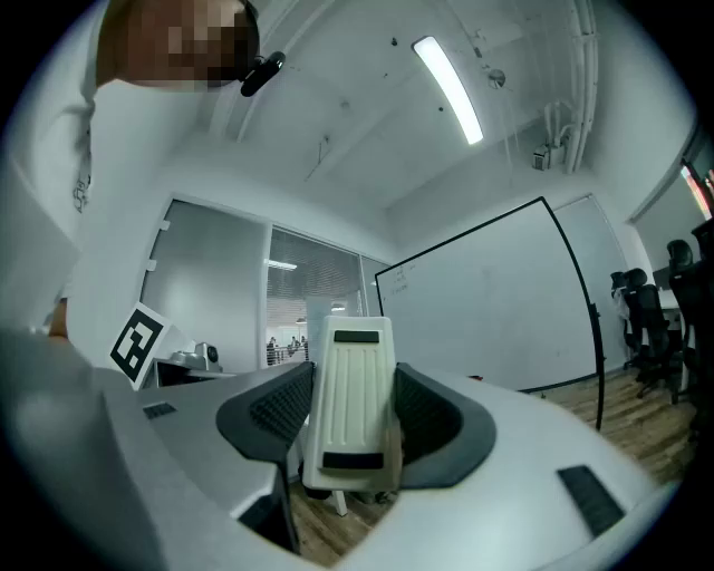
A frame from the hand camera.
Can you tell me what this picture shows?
A fisheye view of an office-like room shows a gripper with dark fingers around a pale, ridged object, with a whiteboard, office chairs and a glass partition behind it.
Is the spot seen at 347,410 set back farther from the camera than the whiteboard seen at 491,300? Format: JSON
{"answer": false}
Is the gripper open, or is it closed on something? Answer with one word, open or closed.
Closed
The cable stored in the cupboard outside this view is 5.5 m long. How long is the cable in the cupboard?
5.5 m
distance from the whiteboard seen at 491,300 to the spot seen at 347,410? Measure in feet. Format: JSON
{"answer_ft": 3.1}
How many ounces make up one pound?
There are 16 ounces in one pound.
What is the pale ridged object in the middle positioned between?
It is between the two dark fingers of the gripper.
